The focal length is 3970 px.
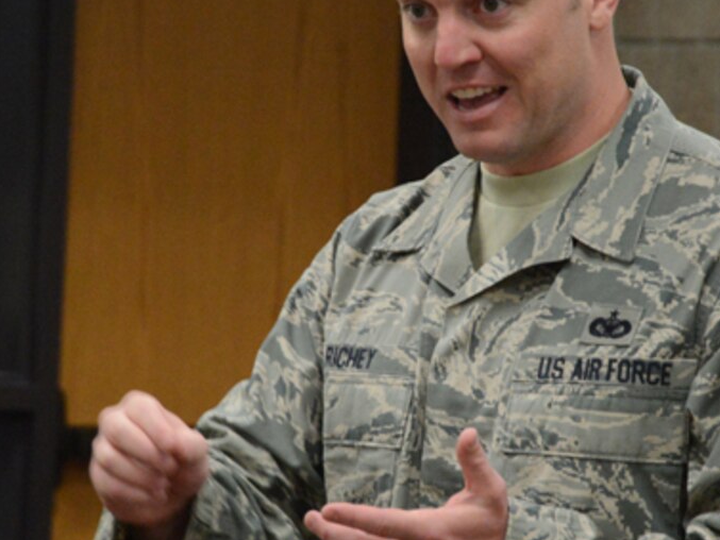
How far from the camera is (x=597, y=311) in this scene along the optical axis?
3.01m

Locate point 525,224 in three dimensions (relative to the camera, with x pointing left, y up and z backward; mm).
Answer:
(-135, 37, -3228)

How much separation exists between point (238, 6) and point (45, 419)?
1179 millimetres

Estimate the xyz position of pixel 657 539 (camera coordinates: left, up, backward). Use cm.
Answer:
(-21, -19, -275)

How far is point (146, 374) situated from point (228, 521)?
6.17 m

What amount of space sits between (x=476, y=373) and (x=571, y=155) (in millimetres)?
220

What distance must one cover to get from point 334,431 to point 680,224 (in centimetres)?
39

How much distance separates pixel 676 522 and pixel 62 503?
246 inches

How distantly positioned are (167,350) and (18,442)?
49cm

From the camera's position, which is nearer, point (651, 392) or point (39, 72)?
point (651, 392)

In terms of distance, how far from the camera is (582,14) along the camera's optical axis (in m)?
3.13

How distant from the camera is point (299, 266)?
9.54m

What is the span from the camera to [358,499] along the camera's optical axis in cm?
321

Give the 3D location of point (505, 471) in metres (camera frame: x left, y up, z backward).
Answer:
(-0.11, -0.15, -3.03)

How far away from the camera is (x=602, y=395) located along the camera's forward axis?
2.96m

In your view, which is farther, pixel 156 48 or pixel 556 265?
pixel 156 48

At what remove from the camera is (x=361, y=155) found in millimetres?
9737

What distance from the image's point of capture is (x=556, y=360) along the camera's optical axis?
3.02 meters

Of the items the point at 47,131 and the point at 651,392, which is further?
the point at 47,131

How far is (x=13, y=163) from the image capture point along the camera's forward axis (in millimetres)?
9004

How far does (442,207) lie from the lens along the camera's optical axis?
3.37 m
